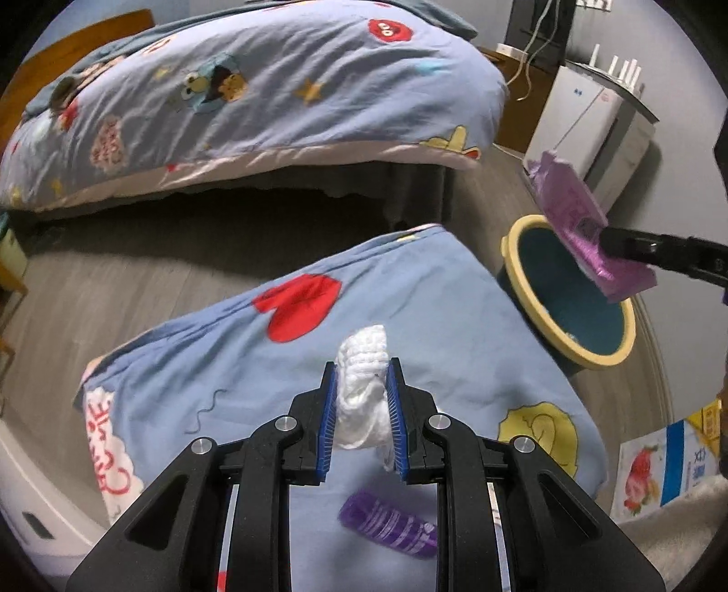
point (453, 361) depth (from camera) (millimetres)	264
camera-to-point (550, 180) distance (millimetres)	121
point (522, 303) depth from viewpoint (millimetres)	290
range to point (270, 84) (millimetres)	339
